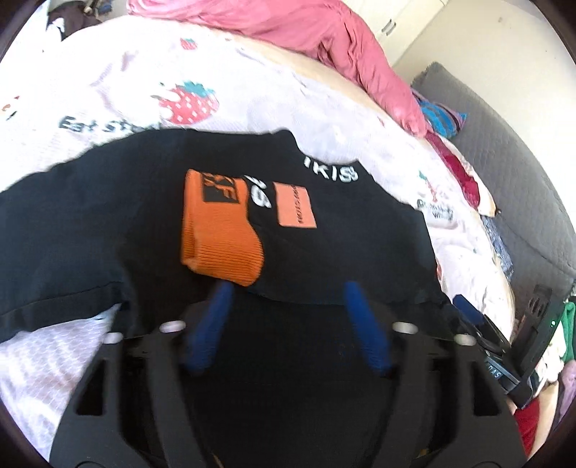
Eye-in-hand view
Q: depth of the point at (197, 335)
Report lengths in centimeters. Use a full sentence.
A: In camera coordinates, the point at (197, 335) has a depth of 7.2 centimeters.
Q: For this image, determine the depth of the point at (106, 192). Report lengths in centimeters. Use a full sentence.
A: In camera coordinates, the point at (106, 192) has a depth of 12.3 centimeters.
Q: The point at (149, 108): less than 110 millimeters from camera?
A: no
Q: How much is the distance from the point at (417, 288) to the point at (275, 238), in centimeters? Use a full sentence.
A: distance from the point at (417, 288) to the point at (275, 238) is roughly 20.2 centimeters
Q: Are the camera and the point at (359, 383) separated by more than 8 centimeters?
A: yes
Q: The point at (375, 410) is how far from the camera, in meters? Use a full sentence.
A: The distance from the camera to the point at (375, 410) is 0.122 meters.
